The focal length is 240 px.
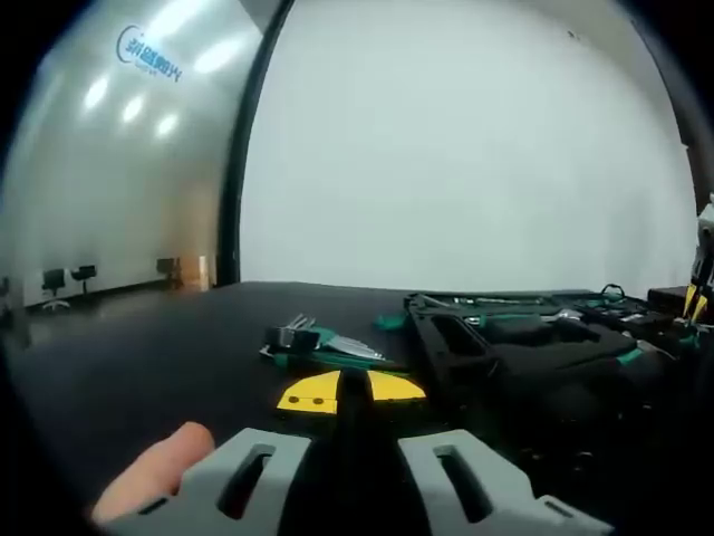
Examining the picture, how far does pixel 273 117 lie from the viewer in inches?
24.24

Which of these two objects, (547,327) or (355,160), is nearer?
(547,327)

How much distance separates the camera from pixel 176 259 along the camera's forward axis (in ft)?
1.49

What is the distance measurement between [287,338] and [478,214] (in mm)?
592

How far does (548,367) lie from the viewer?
11.2cm

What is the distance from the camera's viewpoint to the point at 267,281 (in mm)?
660

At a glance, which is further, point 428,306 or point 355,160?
point 355,160

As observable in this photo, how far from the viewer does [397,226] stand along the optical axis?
615 mm

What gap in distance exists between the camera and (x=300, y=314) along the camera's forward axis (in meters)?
0.35

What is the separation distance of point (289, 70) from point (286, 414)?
0.95 meters

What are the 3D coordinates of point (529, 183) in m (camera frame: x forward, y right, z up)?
(0.560, 0.517, 0.259)

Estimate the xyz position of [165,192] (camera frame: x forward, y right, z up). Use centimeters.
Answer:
(38.5, -45.3, 17.4)

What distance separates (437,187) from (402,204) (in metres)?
0.11

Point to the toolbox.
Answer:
[524, 341]

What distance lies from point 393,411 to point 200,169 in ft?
2.26

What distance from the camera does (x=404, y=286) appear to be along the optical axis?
2.061 ft

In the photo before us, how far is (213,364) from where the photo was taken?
6.87 inches

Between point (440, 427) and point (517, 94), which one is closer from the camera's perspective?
point (440, 427)
